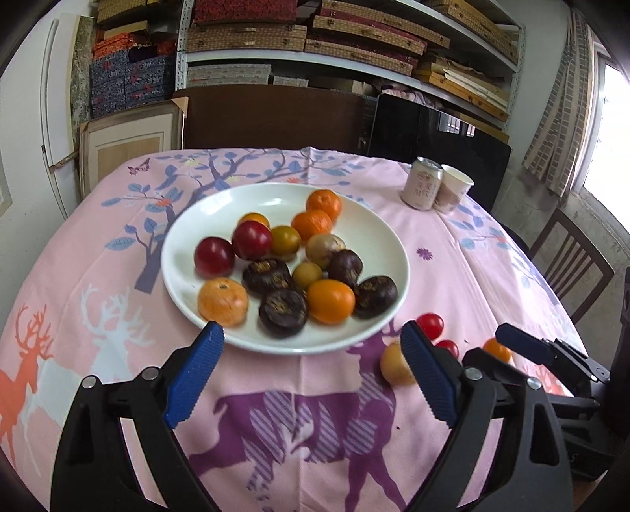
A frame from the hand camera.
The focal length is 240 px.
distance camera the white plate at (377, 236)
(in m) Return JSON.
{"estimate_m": 0.290}
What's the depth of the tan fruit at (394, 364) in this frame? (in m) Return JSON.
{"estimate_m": 0.165}
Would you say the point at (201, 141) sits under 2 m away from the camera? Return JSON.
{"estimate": true}
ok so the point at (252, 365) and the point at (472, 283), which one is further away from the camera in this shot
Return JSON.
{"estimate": "point at (472, 283)"}
